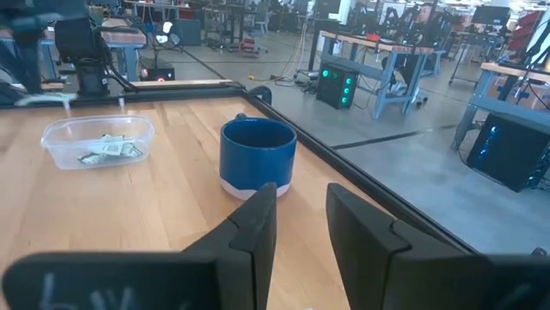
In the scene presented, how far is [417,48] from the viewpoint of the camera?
3016 millimetres

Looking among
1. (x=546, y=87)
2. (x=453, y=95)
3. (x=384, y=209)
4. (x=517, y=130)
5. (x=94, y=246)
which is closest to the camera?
(x=94, y=246)

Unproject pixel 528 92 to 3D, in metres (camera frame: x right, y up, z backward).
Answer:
(2.285, 0.545, -2.476)

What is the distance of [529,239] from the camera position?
1589 millimetres

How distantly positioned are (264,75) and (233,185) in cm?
375.1

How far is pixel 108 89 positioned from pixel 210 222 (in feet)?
1.633

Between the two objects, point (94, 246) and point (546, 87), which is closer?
point (94, 246)

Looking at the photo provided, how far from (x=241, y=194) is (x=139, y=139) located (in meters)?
0.182

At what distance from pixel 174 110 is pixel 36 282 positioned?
2.114ft

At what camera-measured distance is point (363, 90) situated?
11.602 feet

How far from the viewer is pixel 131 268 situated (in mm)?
34

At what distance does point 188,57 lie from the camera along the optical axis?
4340 millimetres

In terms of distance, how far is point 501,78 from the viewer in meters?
2.574

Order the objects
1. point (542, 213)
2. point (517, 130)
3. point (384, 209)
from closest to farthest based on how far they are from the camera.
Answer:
point (384, 209)
point (542, 213)
point (517, 130)

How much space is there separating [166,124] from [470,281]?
0.585m

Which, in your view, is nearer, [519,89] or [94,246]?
[94,246]

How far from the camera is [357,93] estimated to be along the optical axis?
3559mm

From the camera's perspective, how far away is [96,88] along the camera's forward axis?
2.033ft

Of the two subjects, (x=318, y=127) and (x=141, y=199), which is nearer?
(x=141, y=199)

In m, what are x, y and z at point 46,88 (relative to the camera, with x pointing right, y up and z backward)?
(-0.523, 0.150, -0.636)

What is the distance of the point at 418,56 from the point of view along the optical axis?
314.6cm

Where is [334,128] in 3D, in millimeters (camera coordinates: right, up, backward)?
(610, 247, -2782)
